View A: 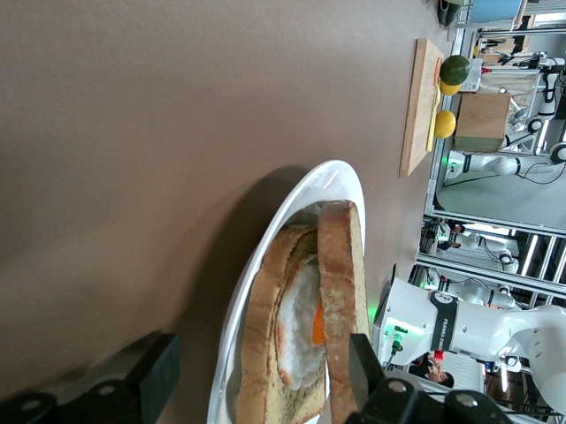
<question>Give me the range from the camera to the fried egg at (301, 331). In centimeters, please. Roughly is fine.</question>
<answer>20 centimetres</answer>
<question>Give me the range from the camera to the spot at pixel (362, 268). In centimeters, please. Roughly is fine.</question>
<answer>23 centimetres</answer>
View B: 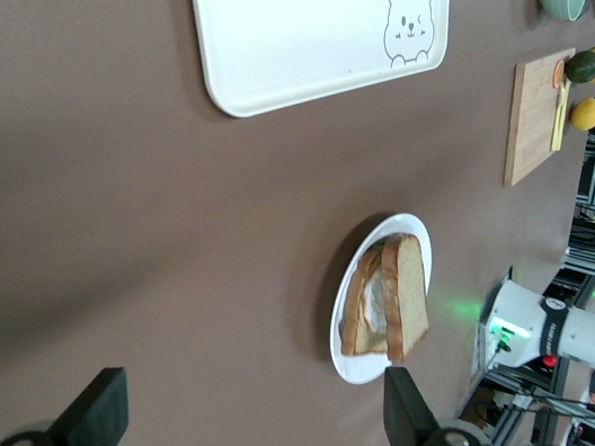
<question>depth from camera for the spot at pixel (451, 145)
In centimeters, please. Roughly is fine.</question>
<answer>67 centimetres</answer>
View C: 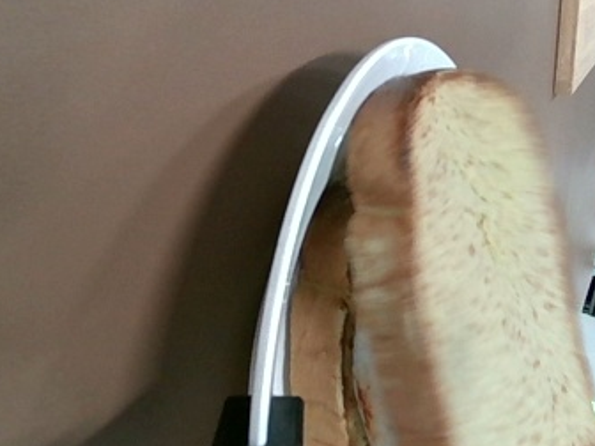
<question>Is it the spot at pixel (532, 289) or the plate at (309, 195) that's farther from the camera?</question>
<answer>the spot at pixel (532, 289)</answer>
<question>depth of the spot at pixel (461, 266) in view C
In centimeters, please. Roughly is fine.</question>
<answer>18 centimetres</answer>
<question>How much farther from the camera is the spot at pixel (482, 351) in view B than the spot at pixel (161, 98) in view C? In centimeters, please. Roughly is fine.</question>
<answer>88 centimetres</answer>
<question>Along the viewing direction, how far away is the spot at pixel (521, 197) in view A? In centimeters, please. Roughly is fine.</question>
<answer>223 centimetres</answer>
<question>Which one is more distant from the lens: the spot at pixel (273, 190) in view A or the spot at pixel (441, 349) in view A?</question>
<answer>the spot at pixel (441, 349) in view A</answer>
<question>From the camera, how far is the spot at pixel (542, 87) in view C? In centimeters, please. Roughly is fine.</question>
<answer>56 centimetres</answer>
